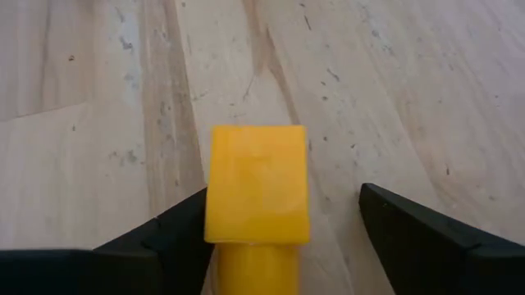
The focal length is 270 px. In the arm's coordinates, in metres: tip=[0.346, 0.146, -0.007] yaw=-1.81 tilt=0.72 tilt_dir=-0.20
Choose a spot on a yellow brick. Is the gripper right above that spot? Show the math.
Yellow brick: pixel (257, 188)
Going straight down, the gripper lands at: (289, 195)
Error right in the image ≈ -0.010 m
Error up in the image ≈ -0.005 m, after correcting for the viewing angle (in raw pixels, the point is above the landing spot)
Image right, in the arm's axes = (cos(yaw), sin(yaw)) = (cos(-1.81), sin(-1.81)) = (-0.237, -0.972)
Image up, in the arm's axes = (-sin(yaw), cos(yaw)) = (0.972, -0.237)
Move = error right × image right + error up × image up = -0.010 × (-0.237, -0.972) + (-0.005) × (0.972, -0.237) = (-0.002, 0.011) m
New position = tip + move = (0.346, 0.146) + (-0.002, 0.011) = (0.344, 0.157) m
Length of the move = √((-0.002)² + 0.011²) = 0.011 m
Lined up (within 0.02 m)? 0.011 < 0.02, so yes
